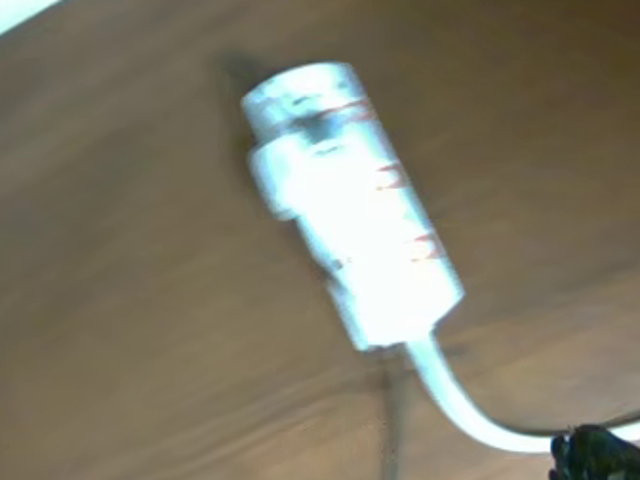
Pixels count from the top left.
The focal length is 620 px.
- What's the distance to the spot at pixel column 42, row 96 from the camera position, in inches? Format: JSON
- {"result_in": 20.7}
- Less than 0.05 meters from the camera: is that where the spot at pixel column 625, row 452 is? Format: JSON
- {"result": false}
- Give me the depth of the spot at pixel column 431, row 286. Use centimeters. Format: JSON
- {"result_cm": 42.7}
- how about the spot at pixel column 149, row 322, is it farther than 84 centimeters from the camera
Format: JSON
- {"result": false}
